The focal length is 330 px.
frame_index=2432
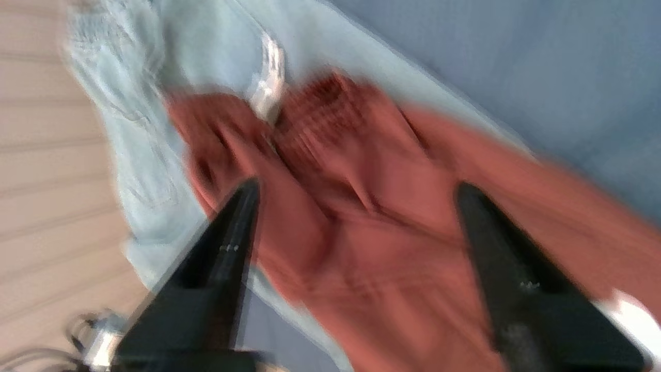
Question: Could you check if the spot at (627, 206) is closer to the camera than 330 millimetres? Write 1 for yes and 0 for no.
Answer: 1

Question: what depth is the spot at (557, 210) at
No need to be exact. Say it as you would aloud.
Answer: Two hundred thirty-six millimetres.

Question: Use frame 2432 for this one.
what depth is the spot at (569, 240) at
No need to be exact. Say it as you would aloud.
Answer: Two hundred thirty-eight millimetres.

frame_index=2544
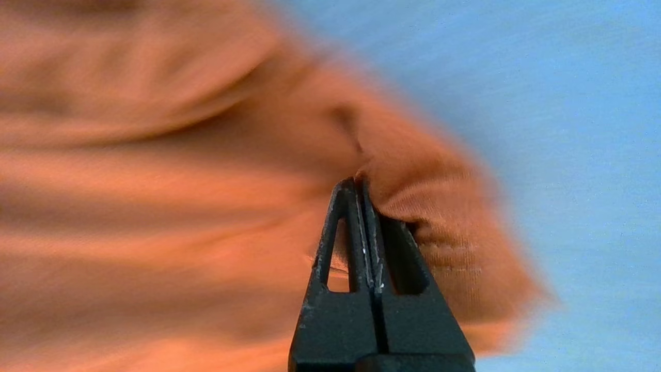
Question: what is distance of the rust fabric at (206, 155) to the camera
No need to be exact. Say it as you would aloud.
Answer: One hundred thirty-three millimetres.

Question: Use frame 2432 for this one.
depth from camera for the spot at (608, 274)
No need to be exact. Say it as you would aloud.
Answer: Two hundred thirty-two millimetres.

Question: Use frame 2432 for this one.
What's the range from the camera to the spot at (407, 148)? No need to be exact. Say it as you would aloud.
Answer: Two hundred seventy-six millimetres.

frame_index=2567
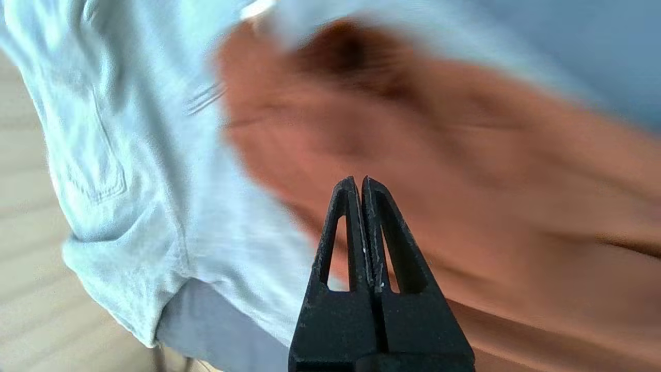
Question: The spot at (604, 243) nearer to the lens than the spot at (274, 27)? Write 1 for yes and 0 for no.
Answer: 1

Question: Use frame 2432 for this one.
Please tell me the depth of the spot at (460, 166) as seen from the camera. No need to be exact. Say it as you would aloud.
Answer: Two hundred fifty-nine millimetres.

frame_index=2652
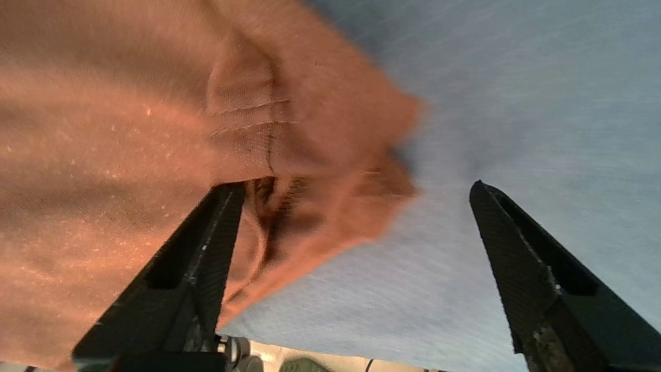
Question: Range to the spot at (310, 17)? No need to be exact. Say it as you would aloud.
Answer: One hundred nine millimetres.

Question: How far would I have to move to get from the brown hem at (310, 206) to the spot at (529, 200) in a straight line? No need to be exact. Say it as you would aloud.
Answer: Ninety-two millimetres.

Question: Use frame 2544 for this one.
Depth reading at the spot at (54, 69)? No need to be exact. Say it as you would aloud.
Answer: One hundred twenty-eight millimetres.

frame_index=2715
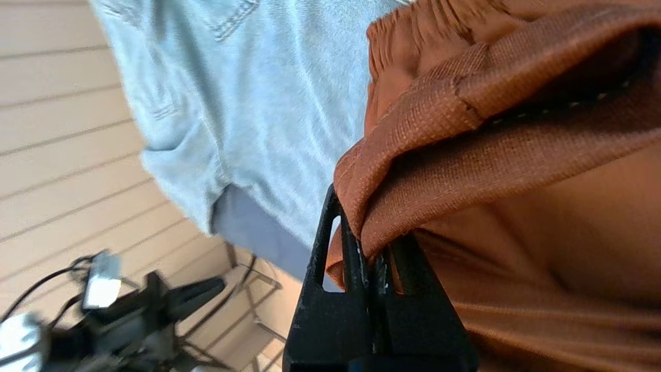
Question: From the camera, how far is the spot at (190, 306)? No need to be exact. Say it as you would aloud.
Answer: Four hundred twelve millimetres.

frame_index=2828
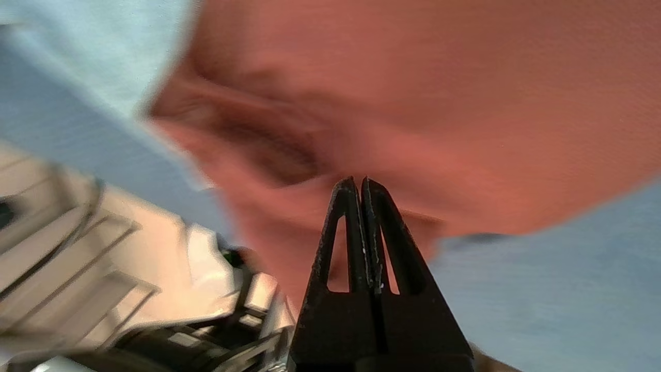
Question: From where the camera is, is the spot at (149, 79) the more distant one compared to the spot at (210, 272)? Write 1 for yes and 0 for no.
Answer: 0

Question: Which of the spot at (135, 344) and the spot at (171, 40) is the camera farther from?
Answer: The spot at (135, 344).

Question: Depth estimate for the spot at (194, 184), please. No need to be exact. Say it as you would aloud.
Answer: Two hundred thirty-three millimetres.

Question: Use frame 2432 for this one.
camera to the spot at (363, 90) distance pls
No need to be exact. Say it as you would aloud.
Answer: Two hundred ninety millimetres.

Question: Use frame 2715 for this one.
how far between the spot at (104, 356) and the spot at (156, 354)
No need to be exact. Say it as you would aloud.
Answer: Fifty-five millimetres.

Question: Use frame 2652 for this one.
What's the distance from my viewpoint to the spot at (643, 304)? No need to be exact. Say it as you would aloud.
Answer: One hundred fifty-three millimetres.

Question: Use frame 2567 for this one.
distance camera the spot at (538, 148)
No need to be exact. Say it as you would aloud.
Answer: Two hundred millimetres.

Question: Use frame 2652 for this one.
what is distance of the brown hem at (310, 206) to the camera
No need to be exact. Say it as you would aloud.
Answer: One hundred fifty-one millimetres.

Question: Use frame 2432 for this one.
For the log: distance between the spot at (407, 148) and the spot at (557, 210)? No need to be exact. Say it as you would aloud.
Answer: One hundred seventeen millimetres.

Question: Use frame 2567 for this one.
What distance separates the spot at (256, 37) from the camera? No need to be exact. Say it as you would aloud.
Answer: Two hundred forty-seven millimetres.

